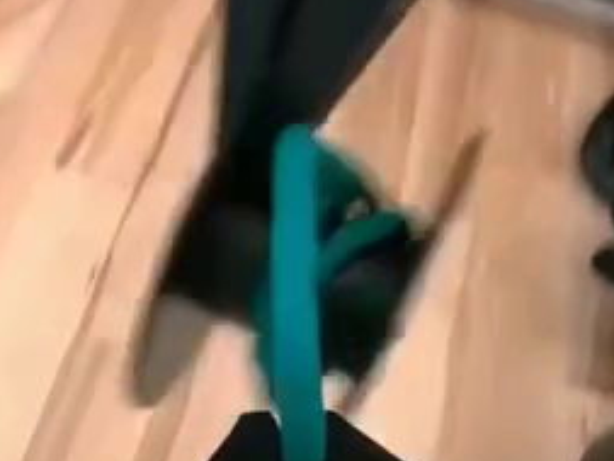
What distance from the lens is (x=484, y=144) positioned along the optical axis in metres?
0.463

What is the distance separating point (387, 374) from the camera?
1.195 ft

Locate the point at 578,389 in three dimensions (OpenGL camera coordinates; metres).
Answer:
(0.126, -0.076, -0.383)

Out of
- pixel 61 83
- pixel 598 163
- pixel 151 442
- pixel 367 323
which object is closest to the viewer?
pixel 367 323

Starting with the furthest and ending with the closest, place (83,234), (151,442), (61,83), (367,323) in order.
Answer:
1. (61,83)
2. (83,234)
3. (151,442)
4. (367,323)

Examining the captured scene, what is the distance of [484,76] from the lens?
49.5 cm

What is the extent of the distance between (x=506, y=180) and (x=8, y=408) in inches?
11.34

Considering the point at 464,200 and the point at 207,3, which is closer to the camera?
the point at 464,200

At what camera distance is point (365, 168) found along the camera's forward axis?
433 millimetres

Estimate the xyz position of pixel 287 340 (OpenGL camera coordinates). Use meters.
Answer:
(-0.003, -0.014, -0.100)

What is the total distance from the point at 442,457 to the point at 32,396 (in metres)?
0.180

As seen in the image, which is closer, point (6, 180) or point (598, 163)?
point (6, 180)

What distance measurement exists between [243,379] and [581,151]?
0.246 metres

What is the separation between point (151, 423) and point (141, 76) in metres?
0.204

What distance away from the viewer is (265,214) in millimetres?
132

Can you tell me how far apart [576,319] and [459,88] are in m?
0.156

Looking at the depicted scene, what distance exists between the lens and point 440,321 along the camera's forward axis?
15.27 inches

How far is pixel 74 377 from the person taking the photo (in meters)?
0.327

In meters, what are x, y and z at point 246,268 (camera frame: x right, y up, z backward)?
(-0.011, -0.007, -0.133)

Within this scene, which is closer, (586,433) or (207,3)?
(586,433)

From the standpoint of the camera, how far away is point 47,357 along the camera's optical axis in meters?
0.329

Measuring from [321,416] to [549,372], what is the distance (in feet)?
1.033

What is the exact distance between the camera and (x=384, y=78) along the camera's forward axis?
0.476m
